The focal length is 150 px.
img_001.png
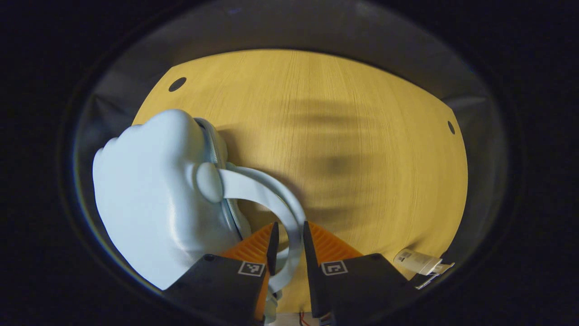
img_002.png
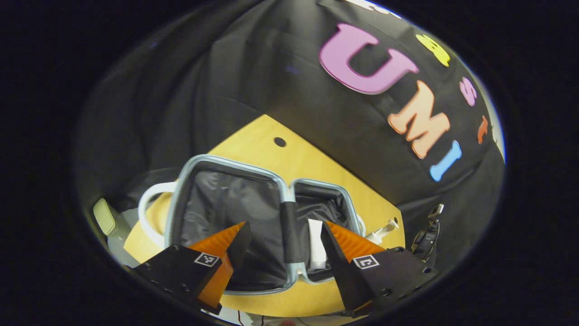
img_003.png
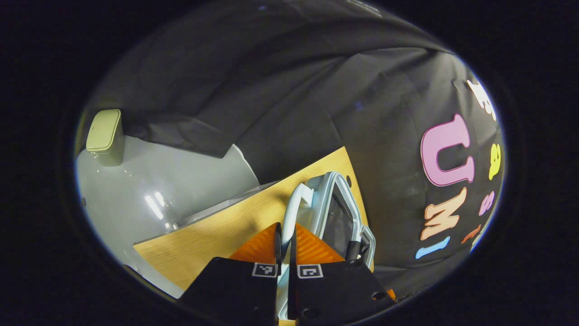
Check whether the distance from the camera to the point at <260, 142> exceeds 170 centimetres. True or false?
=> False.
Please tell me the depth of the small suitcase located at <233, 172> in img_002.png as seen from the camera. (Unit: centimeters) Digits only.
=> 30
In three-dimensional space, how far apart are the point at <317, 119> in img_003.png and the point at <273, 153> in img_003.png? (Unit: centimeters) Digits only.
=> 34
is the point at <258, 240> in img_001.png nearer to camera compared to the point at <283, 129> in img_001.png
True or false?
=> True.
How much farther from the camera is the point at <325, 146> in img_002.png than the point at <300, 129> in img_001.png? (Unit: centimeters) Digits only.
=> 44
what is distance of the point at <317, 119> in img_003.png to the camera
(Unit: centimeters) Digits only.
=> 65
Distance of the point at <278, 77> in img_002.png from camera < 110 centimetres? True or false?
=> True.
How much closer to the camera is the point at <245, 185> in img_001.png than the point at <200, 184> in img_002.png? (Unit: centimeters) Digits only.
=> 14
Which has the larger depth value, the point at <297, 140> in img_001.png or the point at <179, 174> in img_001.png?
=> point at <297, 140> in img_001.png
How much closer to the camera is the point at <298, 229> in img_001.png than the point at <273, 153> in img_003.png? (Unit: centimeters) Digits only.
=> 70
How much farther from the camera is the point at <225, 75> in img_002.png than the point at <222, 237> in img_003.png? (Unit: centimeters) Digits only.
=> 35
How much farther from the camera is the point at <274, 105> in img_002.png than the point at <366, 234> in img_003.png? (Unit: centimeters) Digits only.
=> 20
